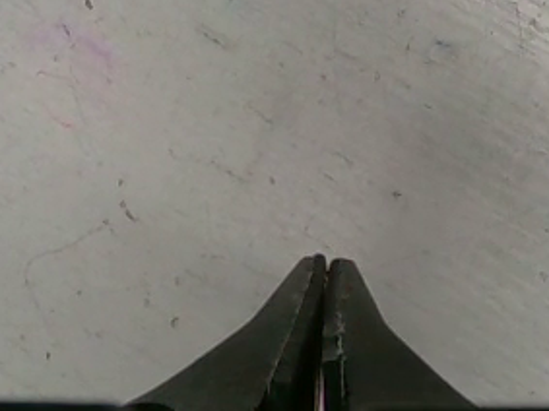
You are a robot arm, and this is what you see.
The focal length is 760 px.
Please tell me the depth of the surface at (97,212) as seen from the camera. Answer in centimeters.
21.7 centimeters or so.

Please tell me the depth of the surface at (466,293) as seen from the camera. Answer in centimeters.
19.1 centimeters or so.

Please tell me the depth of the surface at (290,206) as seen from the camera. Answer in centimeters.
20.1 centimeters or so.

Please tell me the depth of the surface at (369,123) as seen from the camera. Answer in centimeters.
19.1 centimeters or so.

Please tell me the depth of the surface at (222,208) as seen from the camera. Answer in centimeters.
20.6 centimeters or so.

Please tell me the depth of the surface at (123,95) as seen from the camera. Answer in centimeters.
20.9 centimeters or so.

